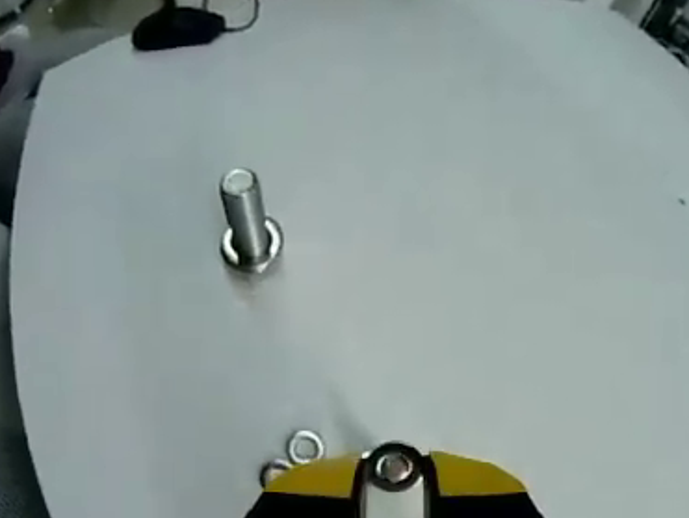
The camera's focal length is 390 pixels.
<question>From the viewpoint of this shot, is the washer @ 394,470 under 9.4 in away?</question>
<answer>Yes.</answer>
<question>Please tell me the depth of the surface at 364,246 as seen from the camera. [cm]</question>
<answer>24.0 cm.</answer>
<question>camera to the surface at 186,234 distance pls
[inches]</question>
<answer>9.3 in.</answer>
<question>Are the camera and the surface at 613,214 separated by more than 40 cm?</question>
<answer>No.</answer>
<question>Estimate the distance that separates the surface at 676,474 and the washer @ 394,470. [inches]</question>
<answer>9.0 in.</answer>
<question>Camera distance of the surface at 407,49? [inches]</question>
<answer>14.7 in.</answer>
